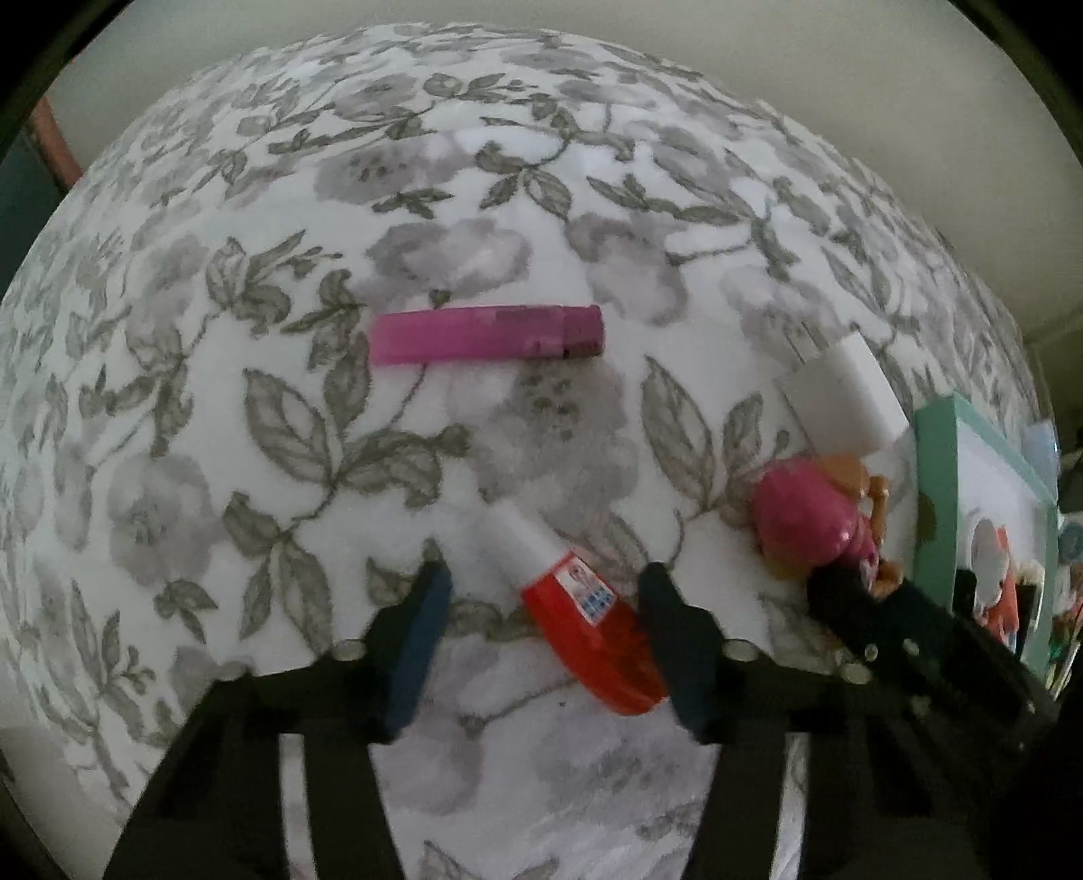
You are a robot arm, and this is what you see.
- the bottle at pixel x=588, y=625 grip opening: 2.2 centimeters
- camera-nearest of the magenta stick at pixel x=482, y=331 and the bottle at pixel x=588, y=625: the bottle
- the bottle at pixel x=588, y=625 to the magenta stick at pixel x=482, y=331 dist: 9.8 centimeters
